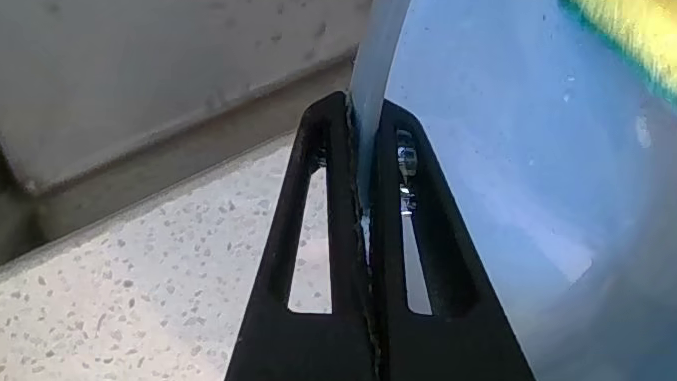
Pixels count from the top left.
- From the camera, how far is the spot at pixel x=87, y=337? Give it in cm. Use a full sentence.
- The spot at pixel x=87, y=337 has a depth from the camera of 28 cm.
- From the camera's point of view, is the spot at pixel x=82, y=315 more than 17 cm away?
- yes
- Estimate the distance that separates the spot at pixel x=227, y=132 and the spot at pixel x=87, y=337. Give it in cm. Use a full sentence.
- The actual distance between the spot at pixel x=227, y=132 and the spot at pixel x=87, y=337 is close to 24 cm.
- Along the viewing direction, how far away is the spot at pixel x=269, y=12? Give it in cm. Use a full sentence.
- The distance between the lens and the spot at pixel x=269, y=12 is 52 cm.
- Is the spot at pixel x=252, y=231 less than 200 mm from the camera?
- no
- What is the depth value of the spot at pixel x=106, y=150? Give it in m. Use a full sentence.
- The spot at pixel x=106, y=150 appears at a camera distance of 0.48 m.
